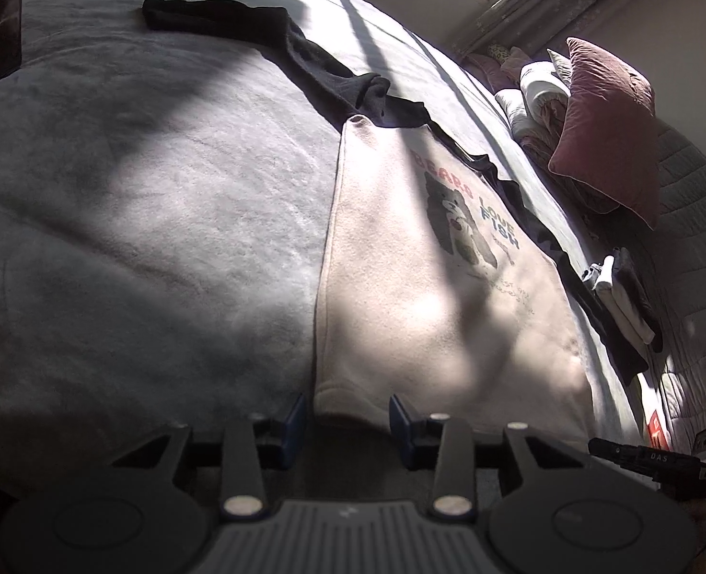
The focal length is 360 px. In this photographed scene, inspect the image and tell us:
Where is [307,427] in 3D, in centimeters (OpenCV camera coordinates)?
(-2.1, 6.4, 15.5)

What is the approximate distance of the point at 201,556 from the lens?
4.1 cm

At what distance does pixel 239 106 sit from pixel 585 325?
1.883 feet

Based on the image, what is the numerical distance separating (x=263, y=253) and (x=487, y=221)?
31.6 cm

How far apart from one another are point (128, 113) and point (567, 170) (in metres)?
1.085

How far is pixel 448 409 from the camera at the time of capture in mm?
205

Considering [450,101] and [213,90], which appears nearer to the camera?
[213,90]

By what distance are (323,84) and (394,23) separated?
1.133 m

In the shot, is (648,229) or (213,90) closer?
(213,90)

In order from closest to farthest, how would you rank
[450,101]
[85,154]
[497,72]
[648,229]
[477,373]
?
[85,154] < [477,373] < [450,101] < [648,229] < [497,72]

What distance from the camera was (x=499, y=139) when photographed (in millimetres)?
828

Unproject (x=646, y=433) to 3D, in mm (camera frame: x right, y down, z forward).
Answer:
(619, 288, 513)

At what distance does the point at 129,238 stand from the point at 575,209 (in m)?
1.283

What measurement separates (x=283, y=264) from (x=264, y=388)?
7.5cm

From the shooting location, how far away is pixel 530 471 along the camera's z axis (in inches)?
2.52

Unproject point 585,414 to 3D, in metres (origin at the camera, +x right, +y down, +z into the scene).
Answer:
(0.279, 0.145, 0.342)

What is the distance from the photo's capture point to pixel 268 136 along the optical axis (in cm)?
25.7

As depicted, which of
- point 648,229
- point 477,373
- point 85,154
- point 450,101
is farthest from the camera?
point 648,229

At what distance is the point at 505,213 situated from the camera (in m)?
0.489

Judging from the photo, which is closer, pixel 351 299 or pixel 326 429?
pixel 326 429

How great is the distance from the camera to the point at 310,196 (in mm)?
248

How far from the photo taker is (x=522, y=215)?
530 mm

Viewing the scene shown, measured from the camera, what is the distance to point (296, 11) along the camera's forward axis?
1.723ft
